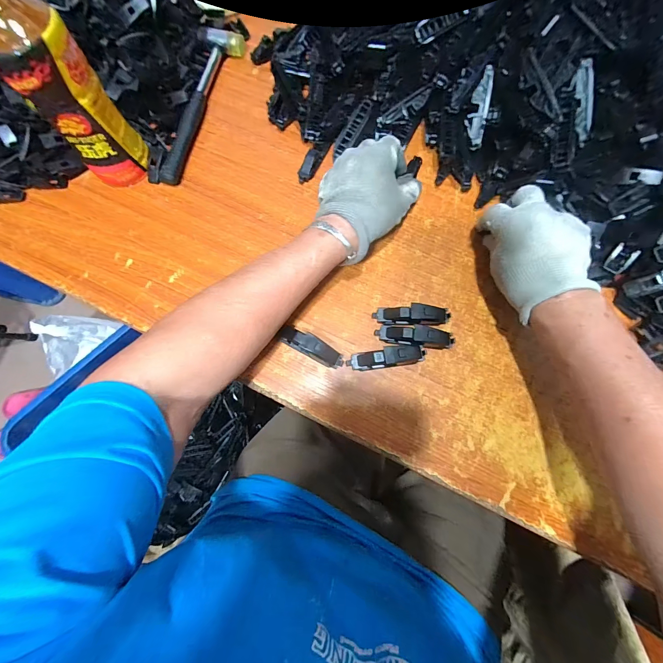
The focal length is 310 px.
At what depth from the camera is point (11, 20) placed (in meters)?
0.254

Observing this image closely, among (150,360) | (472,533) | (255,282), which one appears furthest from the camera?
(472,533)

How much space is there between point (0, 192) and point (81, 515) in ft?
1.489

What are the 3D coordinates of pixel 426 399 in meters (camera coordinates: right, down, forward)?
(0.099, 0.071, 0.326)

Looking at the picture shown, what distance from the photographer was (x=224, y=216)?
1.256 ft

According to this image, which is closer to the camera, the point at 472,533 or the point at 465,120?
the point at 465,120

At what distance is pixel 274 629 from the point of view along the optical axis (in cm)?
21.0

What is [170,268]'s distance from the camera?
1.202ft

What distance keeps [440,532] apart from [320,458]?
193mm

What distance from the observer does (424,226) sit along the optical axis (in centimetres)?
37.7

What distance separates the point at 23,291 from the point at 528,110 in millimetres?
1291

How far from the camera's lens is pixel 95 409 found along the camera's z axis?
0.190 metres

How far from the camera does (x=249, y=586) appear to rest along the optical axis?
0.720ft

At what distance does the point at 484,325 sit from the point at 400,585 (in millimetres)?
291

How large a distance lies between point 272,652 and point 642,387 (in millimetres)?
306

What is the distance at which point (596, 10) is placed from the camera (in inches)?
12.14

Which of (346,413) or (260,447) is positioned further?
(260,447)

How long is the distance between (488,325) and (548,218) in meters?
0.116

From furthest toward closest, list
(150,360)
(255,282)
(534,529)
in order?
(534,529) → (255,282) → (150,360)

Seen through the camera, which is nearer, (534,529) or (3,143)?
(534,529)

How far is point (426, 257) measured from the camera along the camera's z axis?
1.205 feet

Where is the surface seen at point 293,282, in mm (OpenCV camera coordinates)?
(-33, -43, 276)

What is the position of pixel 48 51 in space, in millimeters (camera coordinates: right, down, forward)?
(-234, -231, 259)
